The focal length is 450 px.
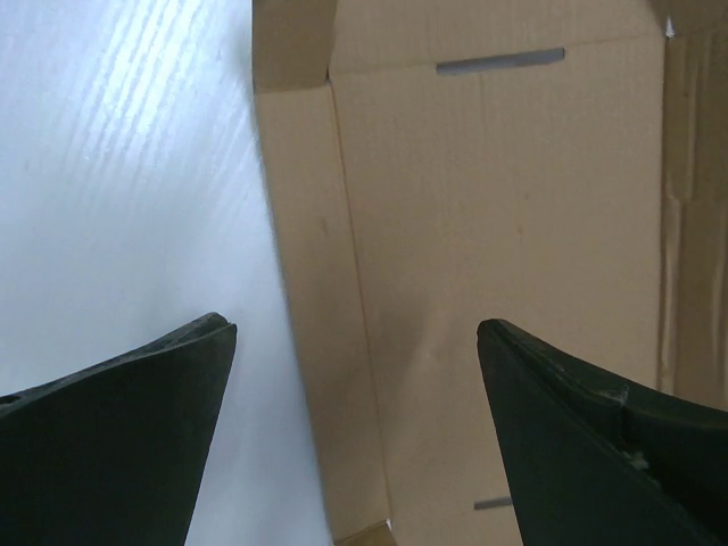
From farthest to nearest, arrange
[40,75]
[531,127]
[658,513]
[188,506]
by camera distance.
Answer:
[531,127] → [40,75] → [188,506] → [658,513]

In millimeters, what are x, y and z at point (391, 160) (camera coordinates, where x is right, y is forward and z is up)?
(13, 182, 44)

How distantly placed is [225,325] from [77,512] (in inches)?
3.00

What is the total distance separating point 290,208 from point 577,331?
0.150 meters

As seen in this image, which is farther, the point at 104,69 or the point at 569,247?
the point at 569,247

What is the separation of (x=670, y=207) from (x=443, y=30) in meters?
0.136

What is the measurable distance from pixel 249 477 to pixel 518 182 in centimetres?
17.2

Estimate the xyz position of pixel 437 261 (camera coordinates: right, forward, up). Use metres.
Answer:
(0.033, 0.195, 0.004)

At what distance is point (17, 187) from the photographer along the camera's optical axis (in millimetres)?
150

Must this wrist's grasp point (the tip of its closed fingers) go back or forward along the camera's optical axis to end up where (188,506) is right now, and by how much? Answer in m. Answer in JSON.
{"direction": "back", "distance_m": 0.036}

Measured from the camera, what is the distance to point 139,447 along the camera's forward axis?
8.8cm

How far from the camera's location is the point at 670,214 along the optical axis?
0.210m

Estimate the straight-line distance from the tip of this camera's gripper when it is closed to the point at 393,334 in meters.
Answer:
0.050

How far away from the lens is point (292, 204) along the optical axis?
17.5cm

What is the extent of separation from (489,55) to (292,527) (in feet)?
0.724

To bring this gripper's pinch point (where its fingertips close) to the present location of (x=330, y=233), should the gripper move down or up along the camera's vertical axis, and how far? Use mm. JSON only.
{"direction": "up", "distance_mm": 33}

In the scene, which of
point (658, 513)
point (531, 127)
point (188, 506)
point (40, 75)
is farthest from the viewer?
point (531, 127)

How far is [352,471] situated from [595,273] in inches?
5.82

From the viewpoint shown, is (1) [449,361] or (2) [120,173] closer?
(2) [120,173]

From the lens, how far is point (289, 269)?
0.587 feet

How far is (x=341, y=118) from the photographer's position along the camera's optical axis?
0.174 meters

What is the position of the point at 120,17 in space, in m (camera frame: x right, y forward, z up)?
(-0.082, 0.150, 0.085)

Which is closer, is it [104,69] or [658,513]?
[658,513]

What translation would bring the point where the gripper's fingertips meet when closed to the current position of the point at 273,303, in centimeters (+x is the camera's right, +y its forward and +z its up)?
(-3.3, 3.1, 0.5)

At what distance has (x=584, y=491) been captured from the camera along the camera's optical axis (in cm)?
8.0

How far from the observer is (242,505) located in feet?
0.626

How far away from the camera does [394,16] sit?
0.171m
